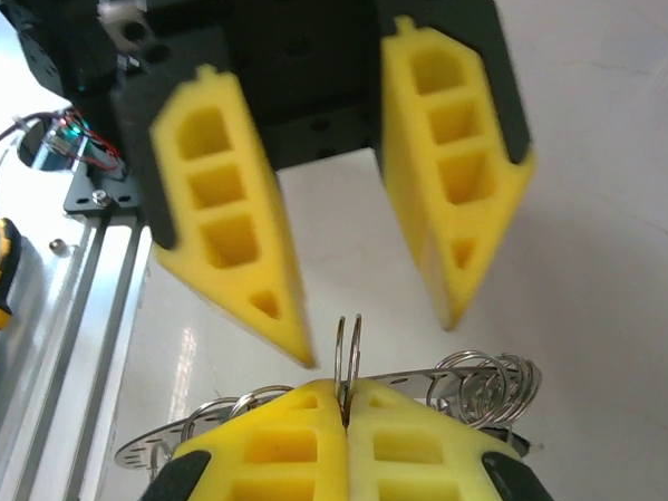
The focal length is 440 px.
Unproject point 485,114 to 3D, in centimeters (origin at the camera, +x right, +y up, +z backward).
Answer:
(3.2, 2.9, -9.2)

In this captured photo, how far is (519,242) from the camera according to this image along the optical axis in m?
0.337

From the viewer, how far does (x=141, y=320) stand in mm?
311

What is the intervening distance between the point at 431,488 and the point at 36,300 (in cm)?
35.0

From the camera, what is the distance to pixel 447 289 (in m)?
0.091

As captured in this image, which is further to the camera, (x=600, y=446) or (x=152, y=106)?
(x=600, y=446)

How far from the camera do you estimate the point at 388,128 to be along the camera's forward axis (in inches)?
4.50

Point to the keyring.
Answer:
[354, 350]

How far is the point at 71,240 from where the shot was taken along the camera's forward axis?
1.150ft

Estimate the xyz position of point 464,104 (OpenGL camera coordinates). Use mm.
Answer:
(28, 31, -93)

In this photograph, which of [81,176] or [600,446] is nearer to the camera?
[600,446]

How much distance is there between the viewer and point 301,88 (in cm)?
12.8

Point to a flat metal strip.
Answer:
[170,437]

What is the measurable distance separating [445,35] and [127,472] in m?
0.283

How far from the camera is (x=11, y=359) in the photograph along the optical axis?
0.298 metres

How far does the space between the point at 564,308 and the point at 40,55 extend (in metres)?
0.407

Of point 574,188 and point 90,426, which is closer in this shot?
point 90,426

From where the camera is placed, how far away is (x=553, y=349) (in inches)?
11.41

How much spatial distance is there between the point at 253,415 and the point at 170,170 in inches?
2.07
